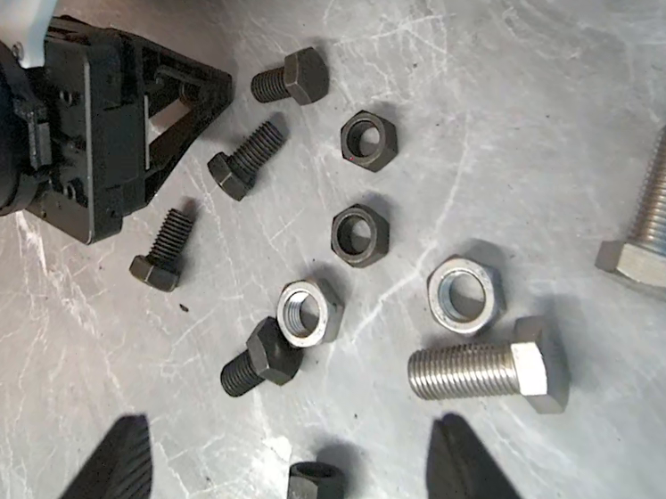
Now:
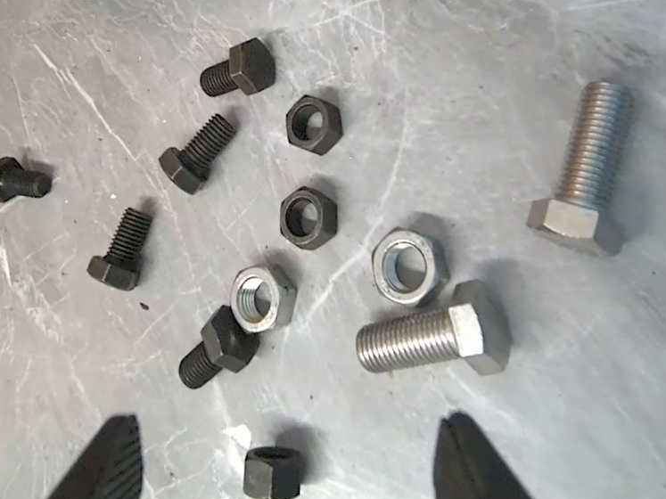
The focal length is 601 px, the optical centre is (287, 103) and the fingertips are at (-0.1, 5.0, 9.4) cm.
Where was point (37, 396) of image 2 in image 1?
[70, 387]
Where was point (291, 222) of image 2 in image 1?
[342, 239]
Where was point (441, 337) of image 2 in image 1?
[500, 371]
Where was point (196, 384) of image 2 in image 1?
[237, 392]
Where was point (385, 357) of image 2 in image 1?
[438, 386]
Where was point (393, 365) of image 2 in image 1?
[446, 394]
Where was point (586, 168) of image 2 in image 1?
[661, 213]
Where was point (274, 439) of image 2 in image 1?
[315, 455]
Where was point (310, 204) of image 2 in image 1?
[362, 221]
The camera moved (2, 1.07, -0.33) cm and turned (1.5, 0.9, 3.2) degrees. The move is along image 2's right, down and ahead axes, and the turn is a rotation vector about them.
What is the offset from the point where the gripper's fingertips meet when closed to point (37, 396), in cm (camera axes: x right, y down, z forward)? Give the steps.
Same point in image 1: (70, 387)
Lens distortion: small
Corrected for the turn = (70, 387) rotated by (-1.5, -0.9, -3.2) degrees = (73, 420)
Shift in x = 73 - 37 = 36 px
Pixels from centre = 73 - 287 = -214 px
Depth = (focal length * move right - pixels from centre * move ahead) / shift = (601 * 2 - (-214) * (-0.33)) / 36 = (1202 - 70.62) / 36 = 1131.38 / 36 = 31.4 cm
Right of the camera ≈ -13.1 cm
Down from the camera ≈ 14.4 cm
Offset = (right, down, depth) - fingertips = (-13.1, 14.4, 31.4) - (-0.1, 5.0, 9.4) = (-13.0, 9.4, 22.0) cm
If I closed now, would that point be between the fingertips? no
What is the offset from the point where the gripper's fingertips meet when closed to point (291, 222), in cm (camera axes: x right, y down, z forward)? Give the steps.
Same point in image 1: (342, 239)
Lens distortion: small
Corrected for the turn = (342, 239) rotated by (-1.5, -0.9, -3.2) degrees = (341, 252)
Shift in x = 341 - 291 = 50 px
Pixels from centre = 341 - 287 = 54 px
Depth = (focal length * move right - pixels from centre * move ahead) / shift = (601 * 2 - 54 * (-0.33)) / 50 = (1202 - (-17.82)) / 50 = 1219.82 / 50 = 24.4 cm
Right of the camera ≈ 0.2 cm
Down from the camera ≈ 4.5 cm
Offset = (right, down, depth) - fingertips = (0.2, 4.5, 24.4) - (-0.1, 5.0, 9.4) = (0.3, -0.5, 15.0) cm
If I closed now, would that point be between the fingertips? no
